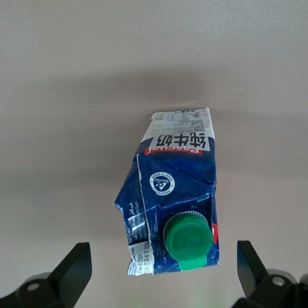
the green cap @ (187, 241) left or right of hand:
right
